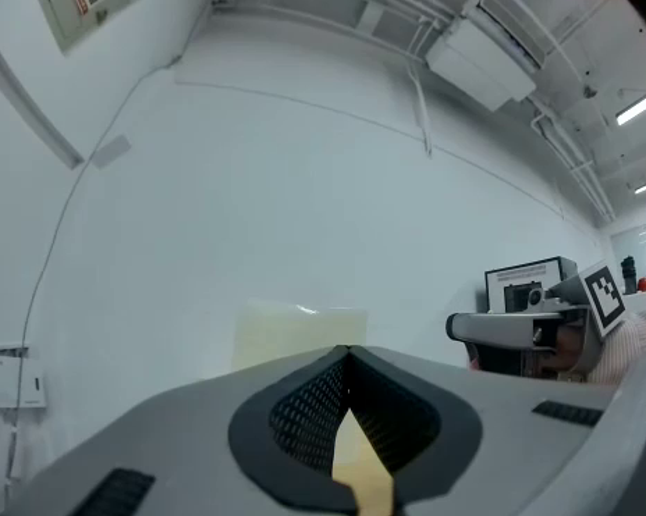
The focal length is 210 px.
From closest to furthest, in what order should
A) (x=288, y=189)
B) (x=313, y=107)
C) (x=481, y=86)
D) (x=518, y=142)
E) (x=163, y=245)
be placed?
(x=163, y=245) < (x=288, y=189) < (x=313, y=107) < (x=481, y=86) < (x=518, y=142)

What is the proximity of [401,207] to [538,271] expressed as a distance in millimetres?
759

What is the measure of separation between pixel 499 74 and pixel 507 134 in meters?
1.056

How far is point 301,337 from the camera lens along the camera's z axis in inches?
14.45

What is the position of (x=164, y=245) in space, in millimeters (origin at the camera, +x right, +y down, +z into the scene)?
(-621, -40, 743)

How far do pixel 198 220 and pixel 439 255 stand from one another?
117.5 cm

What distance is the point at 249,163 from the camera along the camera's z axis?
0.895 metres

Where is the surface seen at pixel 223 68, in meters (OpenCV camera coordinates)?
(-0.644, -1.114, 0.947)

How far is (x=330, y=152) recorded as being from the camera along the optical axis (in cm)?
101.2

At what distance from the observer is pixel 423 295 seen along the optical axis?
970 mm

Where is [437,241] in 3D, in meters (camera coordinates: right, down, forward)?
(0.640, -0.088, 1.062)

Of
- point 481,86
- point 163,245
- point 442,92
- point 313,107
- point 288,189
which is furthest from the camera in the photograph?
point 442,92

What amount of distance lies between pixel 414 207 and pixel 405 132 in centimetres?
57.9

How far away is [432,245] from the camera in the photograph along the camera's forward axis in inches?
41.16

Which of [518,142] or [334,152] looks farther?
[518,142]

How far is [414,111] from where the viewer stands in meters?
1.284

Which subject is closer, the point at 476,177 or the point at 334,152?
the point at 334,152

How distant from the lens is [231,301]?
772mm

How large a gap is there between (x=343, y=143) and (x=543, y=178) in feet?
9.977

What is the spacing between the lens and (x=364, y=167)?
104.1cm

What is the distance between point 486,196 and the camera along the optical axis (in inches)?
50.91

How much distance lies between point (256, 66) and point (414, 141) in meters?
1.141
